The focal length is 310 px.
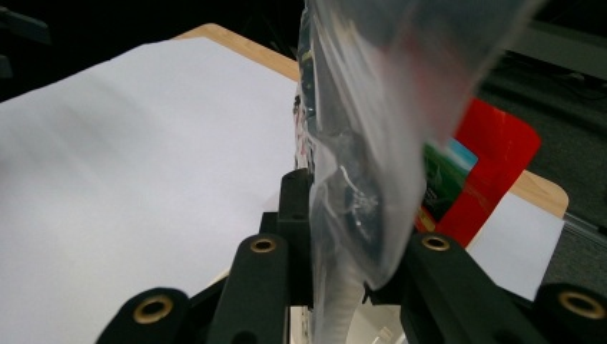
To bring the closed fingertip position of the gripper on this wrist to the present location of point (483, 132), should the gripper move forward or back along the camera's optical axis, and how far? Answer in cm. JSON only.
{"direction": "forward", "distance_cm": 6.2}

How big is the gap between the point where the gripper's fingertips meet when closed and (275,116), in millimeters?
403

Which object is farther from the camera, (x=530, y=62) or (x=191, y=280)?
(x=530, y=62)

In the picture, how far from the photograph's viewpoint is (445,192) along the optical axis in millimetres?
204

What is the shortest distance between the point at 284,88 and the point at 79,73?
392 millimetres

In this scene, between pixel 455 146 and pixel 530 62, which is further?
pixel 530 62

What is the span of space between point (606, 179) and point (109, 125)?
67.54 inches

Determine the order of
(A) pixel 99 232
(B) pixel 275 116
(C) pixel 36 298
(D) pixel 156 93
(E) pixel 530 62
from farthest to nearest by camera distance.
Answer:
(E) pixel 530 62 → (D) pixel 156 93 → (B) pixel 275 116 → (A) pixel 99 232 → (C) pixel 36 298

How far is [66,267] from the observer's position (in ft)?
1.120

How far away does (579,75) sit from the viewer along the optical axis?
1.680 m

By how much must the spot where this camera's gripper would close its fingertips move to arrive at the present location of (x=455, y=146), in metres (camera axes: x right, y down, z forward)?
(0.085, -0.024, 0.077)

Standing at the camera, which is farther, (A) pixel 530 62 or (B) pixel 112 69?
(A) pixel 530 62

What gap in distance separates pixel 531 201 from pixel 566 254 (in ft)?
2.925

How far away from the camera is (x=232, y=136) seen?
1.547 feet

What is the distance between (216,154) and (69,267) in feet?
0.711

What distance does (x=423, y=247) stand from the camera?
0.072 m

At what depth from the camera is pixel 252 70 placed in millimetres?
586

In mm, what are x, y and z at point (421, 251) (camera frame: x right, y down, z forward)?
(27, 18, 70)

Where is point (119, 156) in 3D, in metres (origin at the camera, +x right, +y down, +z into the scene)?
(-0.264, -0.023, 0.446)

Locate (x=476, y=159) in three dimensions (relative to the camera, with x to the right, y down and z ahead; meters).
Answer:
(0.101, -0.008, 0.180)

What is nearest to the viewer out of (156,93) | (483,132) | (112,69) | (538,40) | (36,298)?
(483,132)

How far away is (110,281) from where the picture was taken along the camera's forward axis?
330mm

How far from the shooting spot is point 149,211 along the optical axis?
0.386 m

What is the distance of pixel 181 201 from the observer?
39.6 centimetres

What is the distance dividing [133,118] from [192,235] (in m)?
0.256

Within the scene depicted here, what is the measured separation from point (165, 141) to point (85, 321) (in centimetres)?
25.4

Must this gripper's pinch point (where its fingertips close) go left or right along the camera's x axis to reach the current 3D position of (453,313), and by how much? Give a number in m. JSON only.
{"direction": "right", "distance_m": 0.017}
